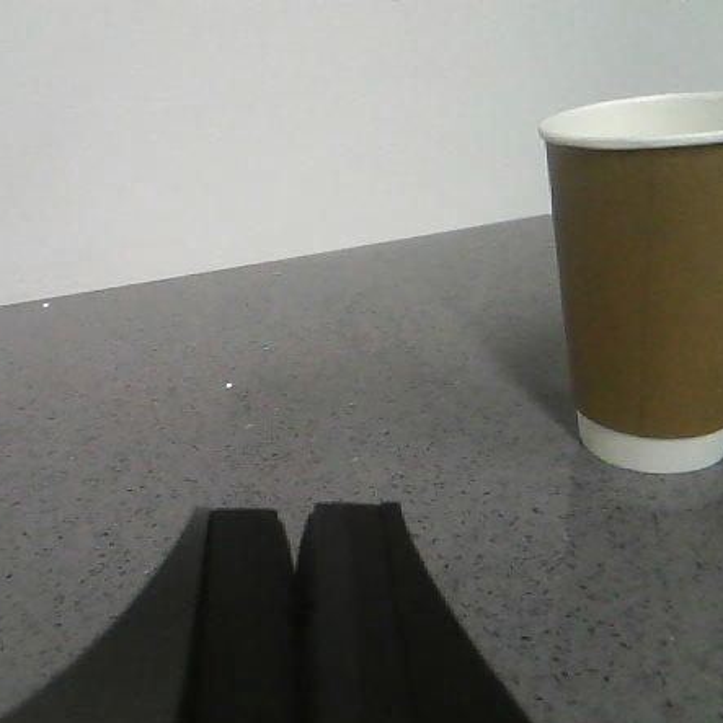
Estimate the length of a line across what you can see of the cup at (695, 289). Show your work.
Actual span ≈ 14.5 cm
Edge pixels: (671, 94), (717, 459)
Apparent span = √((717 - 671)² + (459 - 94)²) = 368 px
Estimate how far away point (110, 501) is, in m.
0.349
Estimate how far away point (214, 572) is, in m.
0.095
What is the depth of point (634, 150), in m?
0.261
